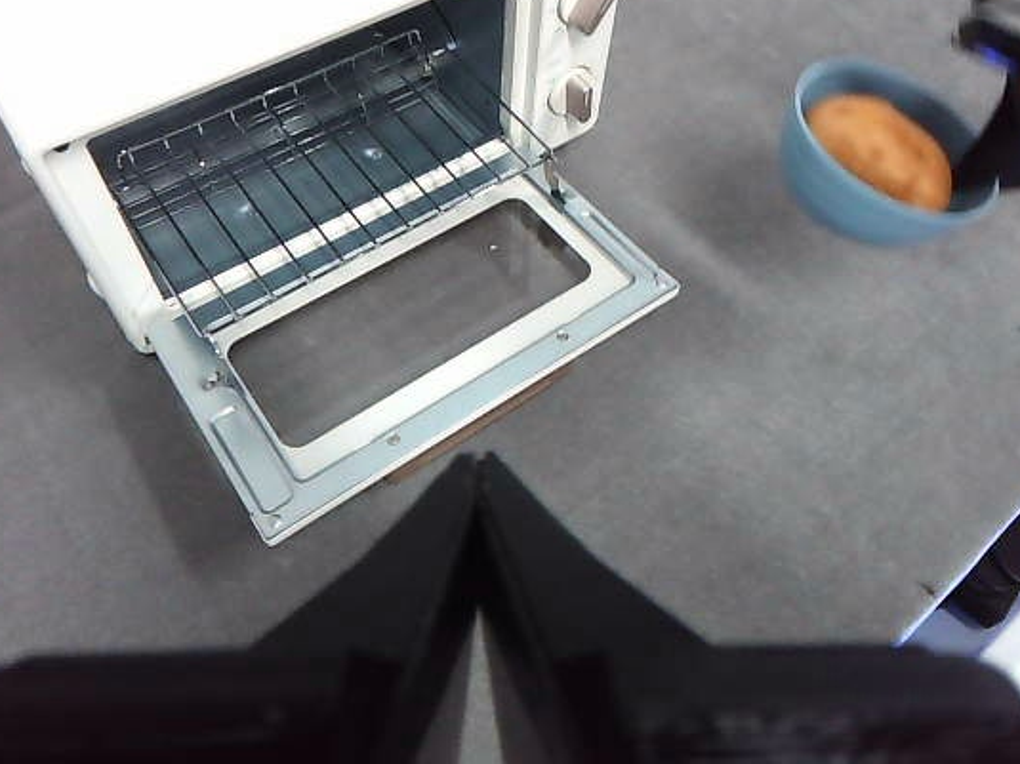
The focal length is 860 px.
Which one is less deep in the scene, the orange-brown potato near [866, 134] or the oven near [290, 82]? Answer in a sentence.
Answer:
Comparing the orange-brown potato near [866, 134] and the oven near [290, 82], the smaller distance from the camera belongs to the orange-brown potato.
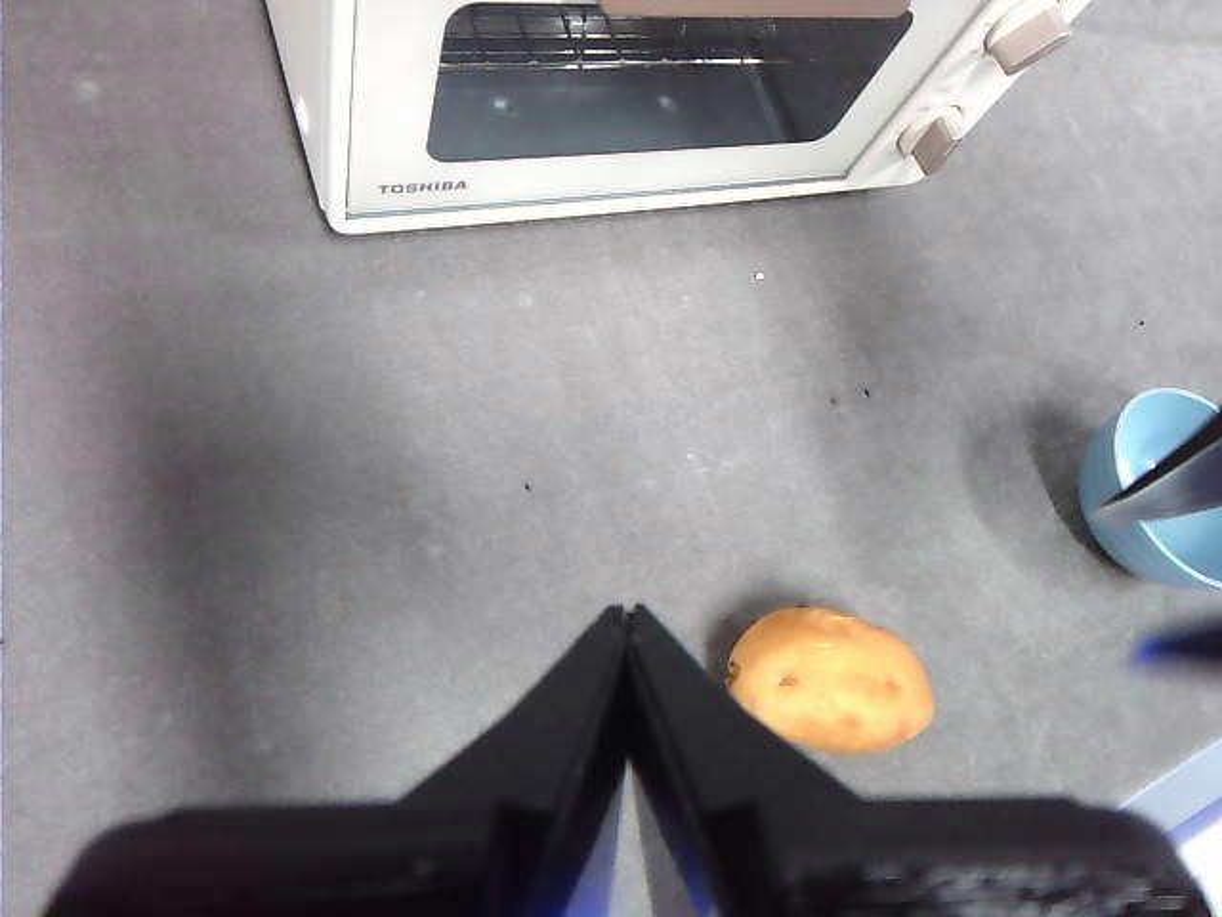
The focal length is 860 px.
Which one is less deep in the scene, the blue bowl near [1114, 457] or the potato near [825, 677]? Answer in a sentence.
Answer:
Comparing the blue bowl near [1114, 457] and the potato near [825, 677], the smaller distance from the camera belongs to the potato.
